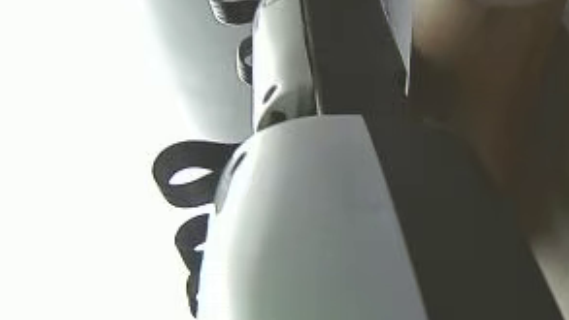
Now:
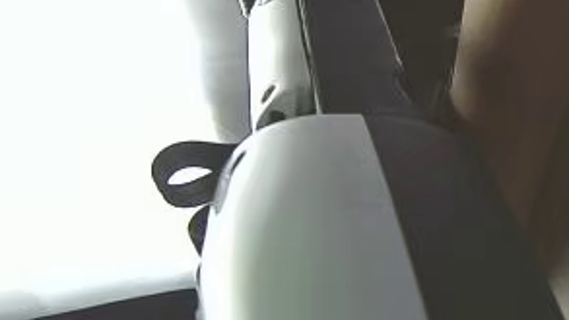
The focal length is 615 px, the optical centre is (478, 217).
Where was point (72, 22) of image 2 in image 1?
[82, 145]
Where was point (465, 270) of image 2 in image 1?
on the gripper
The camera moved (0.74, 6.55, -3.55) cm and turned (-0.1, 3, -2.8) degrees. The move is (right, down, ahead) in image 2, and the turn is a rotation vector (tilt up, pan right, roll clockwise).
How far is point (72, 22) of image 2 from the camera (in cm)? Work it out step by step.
Same point in image 1: (82, 145)
Lens distortion: too large to triangulate
Depth: about 35.6 cm
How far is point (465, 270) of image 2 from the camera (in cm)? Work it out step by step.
Same point in image 1: it moves with the camera, so can't triangulate
Depth: about 6.5 cm
